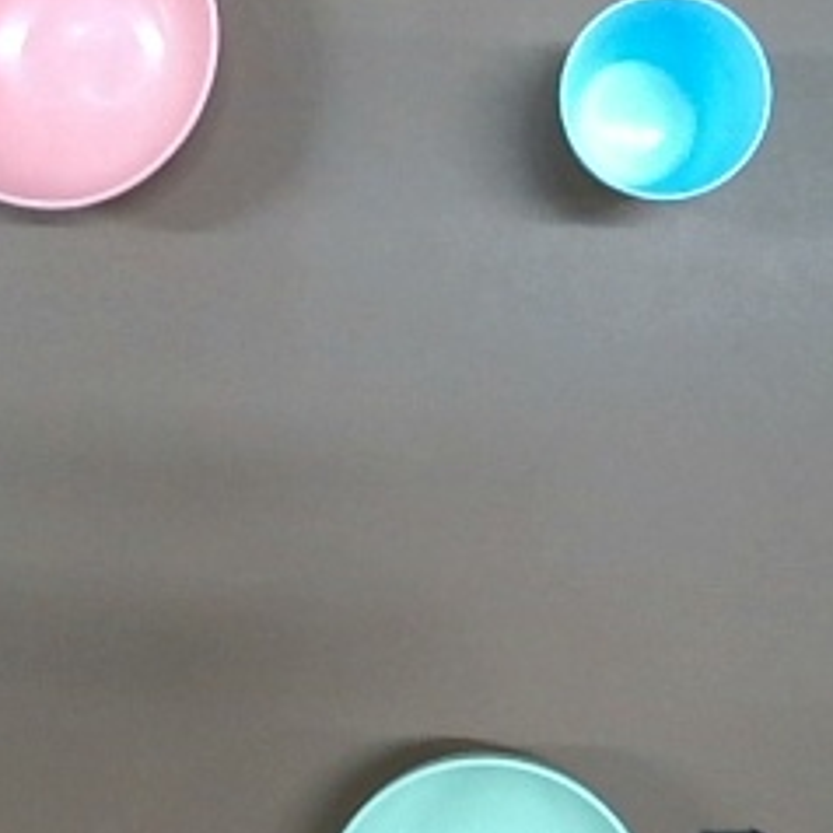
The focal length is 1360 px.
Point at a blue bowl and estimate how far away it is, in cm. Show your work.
Position in the image: (670, 82)
Endpoints: (561, 94), (771, 94)
Span in pixels = 771 - 561 = 210 px
Actual span: about 8.2 cm
Depth = focal length * actual span / span in pixels = 1360 * 8.2 / 210 = 53.1 cm
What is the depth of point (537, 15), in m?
0.574
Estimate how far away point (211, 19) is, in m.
0.544
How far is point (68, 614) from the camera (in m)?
0.592
